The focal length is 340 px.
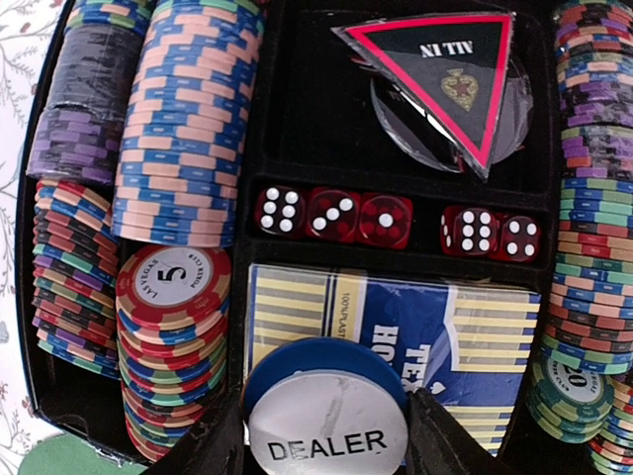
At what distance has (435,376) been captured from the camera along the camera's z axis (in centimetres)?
9.2

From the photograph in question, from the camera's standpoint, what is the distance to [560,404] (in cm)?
8.1

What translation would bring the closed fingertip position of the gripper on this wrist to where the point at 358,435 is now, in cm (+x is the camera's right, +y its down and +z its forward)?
(0.9, 0.2, -1.3)

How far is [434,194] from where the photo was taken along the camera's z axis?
102 mm

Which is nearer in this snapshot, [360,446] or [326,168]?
[360,446]

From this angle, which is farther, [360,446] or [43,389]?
[43,389]

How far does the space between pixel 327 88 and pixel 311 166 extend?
3.5cm

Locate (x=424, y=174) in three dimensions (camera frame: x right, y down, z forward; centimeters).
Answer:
(3.7, -2.1, 11.3)

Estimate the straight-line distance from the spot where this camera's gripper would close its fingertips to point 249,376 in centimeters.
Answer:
2.4

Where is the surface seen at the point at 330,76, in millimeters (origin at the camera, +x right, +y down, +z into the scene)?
(5, -58, 114)

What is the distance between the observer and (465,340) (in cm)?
9.0

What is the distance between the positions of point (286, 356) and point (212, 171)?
0.054 metres

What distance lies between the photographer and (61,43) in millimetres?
94

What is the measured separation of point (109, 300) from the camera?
0.326 ft

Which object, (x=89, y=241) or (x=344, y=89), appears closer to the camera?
(x=89, y=241)

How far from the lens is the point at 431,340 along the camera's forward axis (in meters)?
0.092

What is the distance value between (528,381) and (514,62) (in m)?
0.114

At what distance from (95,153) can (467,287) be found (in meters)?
0.121

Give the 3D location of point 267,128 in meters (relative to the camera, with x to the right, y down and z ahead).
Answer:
(-0.016, -0.033, 0.100)

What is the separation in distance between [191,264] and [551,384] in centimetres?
12.8

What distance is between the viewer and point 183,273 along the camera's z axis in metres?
0.101

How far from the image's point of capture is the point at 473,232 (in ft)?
0.318

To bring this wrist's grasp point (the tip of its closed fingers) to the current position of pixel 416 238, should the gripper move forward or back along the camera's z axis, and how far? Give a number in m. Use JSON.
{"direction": "forward", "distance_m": 0.018}

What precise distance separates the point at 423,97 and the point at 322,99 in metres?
0.038

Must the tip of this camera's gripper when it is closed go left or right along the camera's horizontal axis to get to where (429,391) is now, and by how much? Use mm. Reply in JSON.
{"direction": "right", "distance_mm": 33}
